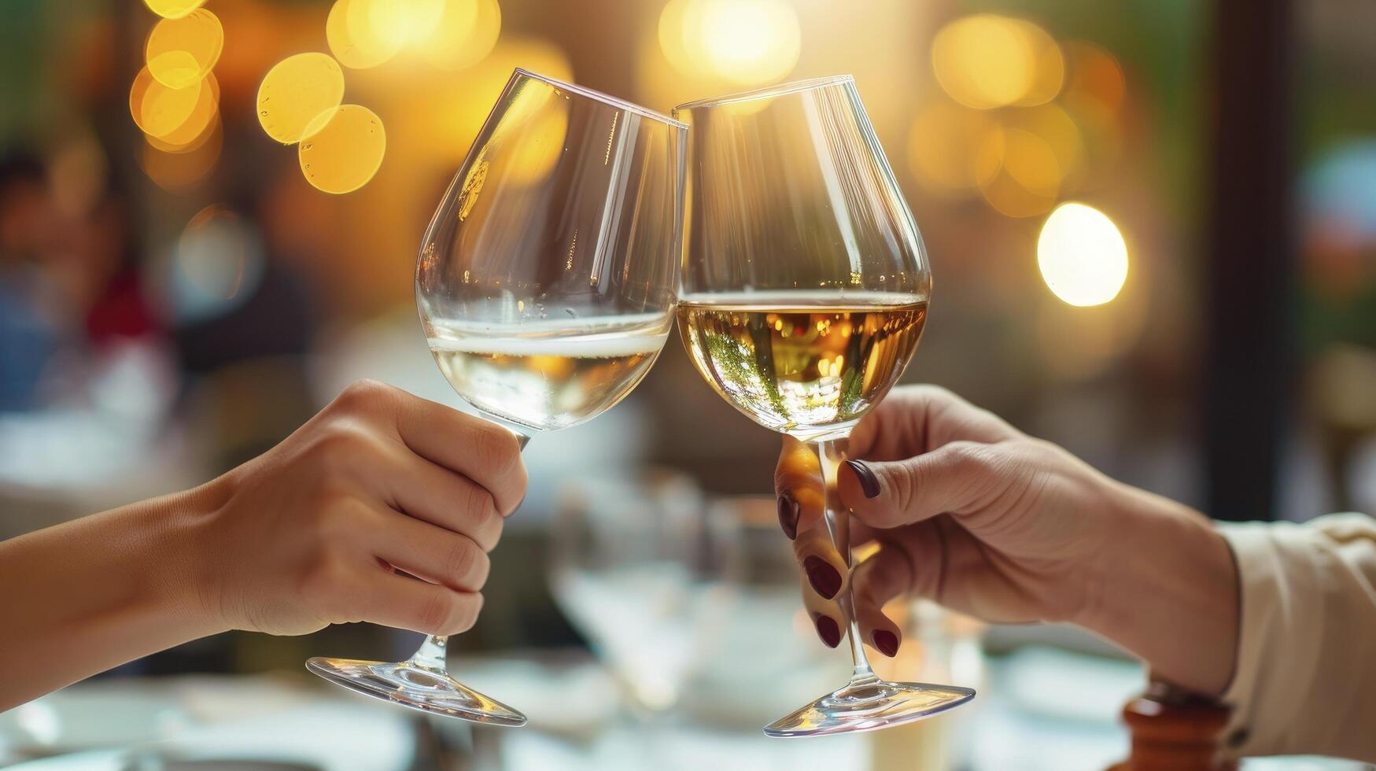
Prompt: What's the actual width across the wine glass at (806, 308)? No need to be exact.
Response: About 8 cm

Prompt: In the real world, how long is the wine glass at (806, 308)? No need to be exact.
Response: About 22 cm

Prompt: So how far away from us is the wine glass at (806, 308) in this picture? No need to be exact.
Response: About 56 cm

